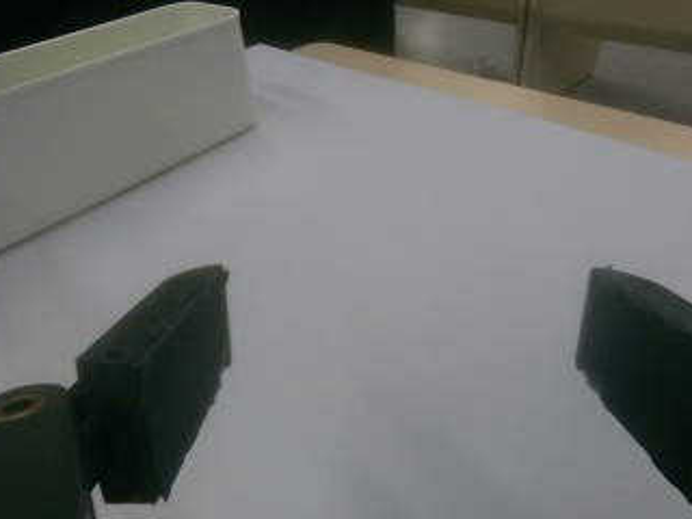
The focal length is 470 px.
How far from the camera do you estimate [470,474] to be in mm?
186

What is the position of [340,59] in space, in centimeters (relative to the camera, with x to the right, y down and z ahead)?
(-0.7, -26.4, 61.9)

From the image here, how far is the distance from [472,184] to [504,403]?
0.173m

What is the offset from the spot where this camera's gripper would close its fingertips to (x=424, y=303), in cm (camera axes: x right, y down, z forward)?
(3.1, 1.8, 14.2)

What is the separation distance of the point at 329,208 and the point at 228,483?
0.189m

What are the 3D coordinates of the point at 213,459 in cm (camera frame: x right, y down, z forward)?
(-5.7, 8.6, 20.2)

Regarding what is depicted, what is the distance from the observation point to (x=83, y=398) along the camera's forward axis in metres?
0.065

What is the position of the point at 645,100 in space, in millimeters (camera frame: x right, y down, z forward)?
(1204, -639, 1838)

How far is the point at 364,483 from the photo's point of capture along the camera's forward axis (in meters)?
0.188

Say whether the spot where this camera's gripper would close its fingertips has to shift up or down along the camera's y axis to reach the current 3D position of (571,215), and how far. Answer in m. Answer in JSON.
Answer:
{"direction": "up", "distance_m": 0.035}

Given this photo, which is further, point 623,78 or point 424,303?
point 623,78

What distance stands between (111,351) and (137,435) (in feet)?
0.040

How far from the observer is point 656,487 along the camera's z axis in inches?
6.84

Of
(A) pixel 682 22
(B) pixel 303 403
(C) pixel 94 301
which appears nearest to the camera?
(B) pixel 303 403

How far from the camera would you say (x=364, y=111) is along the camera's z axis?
0.438 meters

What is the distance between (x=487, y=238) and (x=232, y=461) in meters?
0.189

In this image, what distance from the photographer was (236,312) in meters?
0.265

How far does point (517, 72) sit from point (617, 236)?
167.8 centimetres

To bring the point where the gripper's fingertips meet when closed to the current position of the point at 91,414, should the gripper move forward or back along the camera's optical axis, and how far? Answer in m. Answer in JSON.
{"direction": "back", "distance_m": 0.047}

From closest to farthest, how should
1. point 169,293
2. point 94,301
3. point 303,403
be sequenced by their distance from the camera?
point 169,293 < point 303,403 < point 94,301

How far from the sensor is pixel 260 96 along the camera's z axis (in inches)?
19.25

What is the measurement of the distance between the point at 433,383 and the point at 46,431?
18.3 cm

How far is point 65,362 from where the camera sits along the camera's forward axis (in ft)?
0.823

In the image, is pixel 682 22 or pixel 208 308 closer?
pixel 208 308

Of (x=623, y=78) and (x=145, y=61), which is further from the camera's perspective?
(x=623, y=78)

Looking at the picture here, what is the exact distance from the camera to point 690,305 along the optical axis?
78 mm

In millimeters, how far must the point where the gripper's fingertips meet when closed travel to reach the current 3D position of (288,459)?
122
